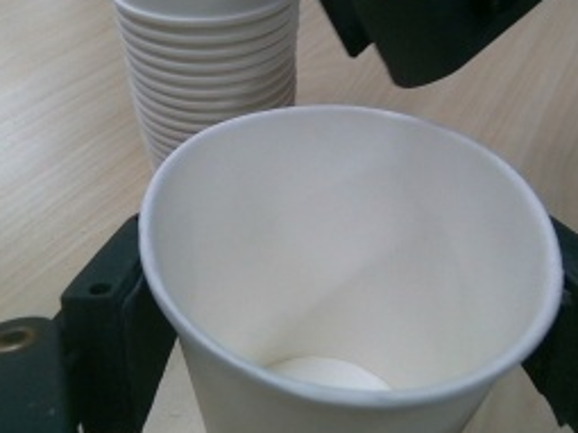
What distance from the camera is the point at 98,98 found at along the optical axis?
300mm

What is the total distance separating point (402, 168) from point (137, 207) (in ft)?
0.575

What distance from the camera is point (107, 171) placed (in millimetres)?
258

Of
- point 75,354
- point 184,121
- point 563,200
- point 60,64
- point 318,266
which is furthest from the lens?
point 60,64

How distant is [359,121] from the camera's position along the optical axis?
0.313 ft

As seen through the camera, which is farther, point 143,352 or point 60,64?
point 60,64

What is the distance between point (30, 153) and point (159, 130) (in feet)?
0.343

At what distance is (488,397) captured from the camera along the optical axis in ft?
0.608

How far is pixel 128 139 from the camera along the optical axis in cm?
27.5

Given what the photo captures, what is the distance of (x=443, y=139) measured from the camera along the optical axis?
0.091 meters

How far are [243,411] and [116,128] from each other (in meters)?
0.248

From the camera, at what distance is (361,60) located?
34.0 centimetres

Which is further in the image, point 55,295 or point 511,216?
point 55,295

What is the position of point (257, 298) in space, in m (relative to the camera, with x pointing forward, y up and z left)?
(0.113, -0.019, 0.007)

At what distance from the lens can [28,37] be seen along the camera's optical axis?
345 mm

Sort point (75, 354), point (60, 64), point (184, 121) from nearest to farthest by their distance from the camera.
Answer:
point (75, 354)
point (184, 121)
point (60, 64)

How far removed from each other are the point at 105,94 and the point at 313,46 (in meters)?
0.148

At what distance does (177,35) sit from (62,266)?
11.6 centimetres

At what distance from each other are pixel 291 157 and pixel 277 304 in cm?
4.0

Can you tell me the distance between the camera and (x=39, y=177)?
0.830 feet

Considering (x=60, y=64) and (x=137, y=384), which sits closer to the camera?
(x=137, y=384)

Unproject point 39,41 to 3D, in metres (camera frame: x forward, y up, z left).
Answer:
(0.340, 0.123, 0.175)

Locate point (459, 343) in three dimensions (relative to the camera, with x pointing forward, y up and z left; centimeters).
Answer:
(9.2, -2.4, -3.2)
